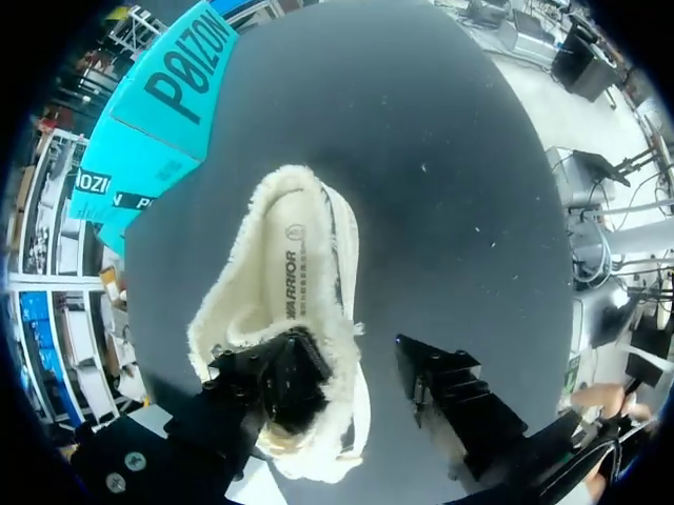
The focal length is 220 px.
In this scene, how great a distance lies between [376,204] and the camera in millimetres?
172

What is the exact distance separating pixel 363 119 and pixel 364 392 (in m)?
0.246

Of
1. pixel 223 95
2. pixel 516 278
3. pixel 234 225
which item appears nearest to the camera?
pixel 516 278

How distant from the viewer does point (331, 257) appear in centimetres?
11.5

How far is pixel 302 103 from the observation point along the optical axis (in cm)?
19.4

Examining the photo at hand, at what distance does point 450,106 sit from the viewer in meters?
0.158

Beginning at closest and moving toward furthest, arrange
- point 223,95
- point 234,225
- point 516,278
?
1. point 516,278
2. point 234,225
3. point 223,95

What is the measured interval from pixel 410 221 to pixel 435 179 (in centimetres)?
4.2

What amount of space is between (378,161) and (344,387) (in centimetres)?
16.6

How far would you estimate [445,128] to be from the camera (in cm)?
16.0

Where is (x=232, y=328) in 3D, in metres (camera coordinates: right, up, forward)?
(-0.062, -0.038, 0.108)

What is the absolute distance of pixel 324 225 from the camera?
12.8 centimetres

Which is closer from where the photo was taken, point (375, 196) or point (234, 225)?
point (375, 196)

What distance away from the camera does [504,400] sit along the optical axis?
13.6 centimetres

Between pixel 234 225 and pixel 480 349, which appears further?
pixel 234 225

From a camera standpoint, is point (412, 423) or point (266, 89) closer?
point (412, 423)

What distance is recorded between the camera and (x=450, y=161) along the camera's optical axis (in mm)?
159

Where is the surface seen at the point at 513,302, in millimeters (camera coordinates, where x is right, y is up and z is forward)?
(140, -35, 143)

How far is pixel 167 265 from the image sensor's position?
23.4cm

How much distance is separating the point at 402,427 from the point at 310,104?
0.333m

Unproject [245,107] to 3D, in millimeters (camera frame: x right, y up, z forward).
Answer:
(-125, 194, 214)

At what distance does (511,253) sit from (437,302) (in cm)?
7.7

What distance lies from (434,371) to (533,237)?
0.158m
